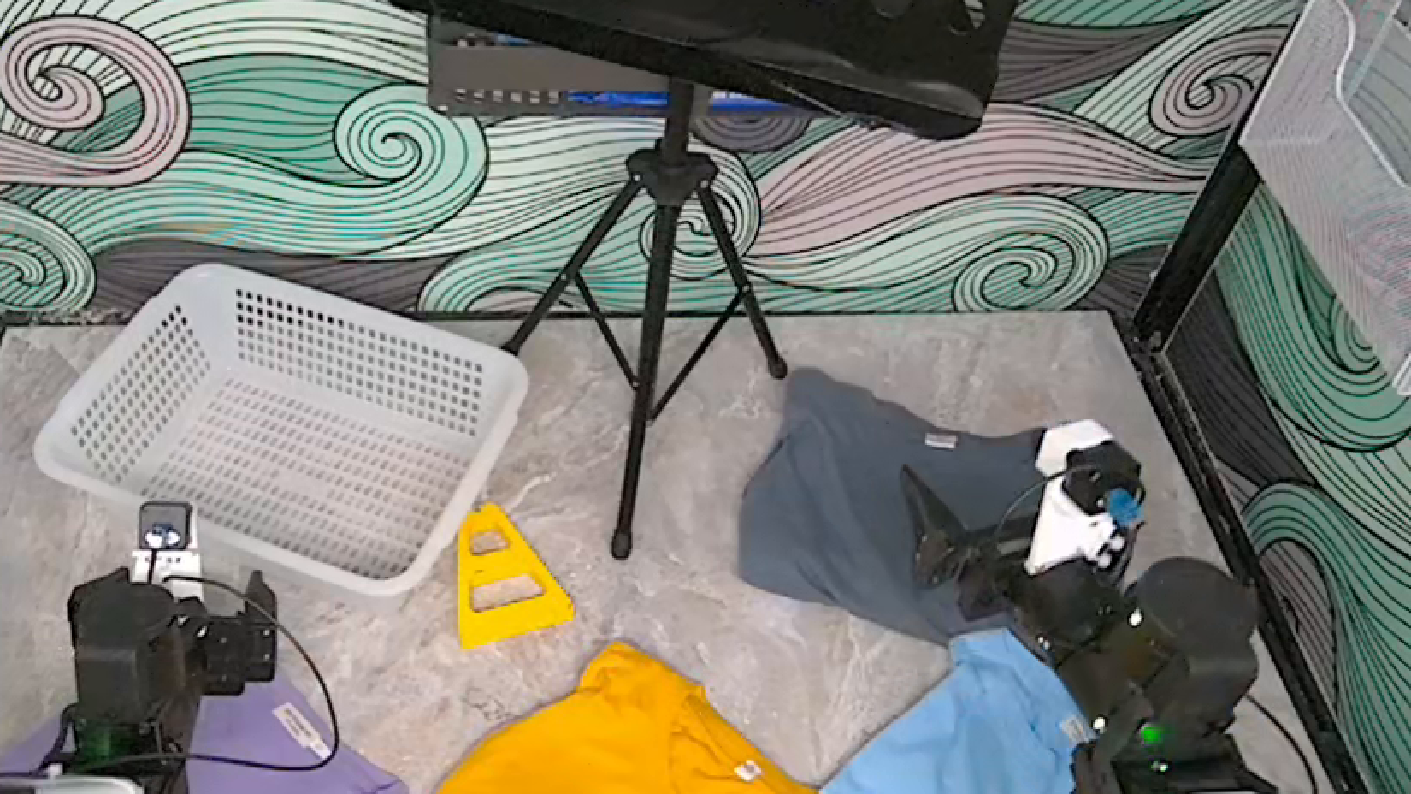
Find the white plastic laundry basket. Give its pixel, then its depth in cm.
(339, 445), 112.5 cm
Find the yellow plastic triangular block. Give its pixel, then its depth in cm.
(507, 592), 103.7 cm
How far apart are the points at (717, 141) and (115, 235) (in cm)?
57.8
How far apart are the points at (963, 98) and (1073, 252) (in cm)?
53.7
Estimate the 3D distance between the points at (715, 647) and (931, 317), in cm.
47.8
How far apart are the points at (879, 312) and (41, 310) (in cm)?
85.6
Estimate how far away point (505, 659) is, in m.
0.99
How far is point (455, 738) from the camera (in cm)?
95.3
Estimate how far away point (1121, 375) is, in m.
1.21
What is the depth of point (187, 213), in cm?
118.3
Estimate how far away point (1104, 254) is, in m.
1.23
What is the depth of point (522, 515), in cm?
108.6
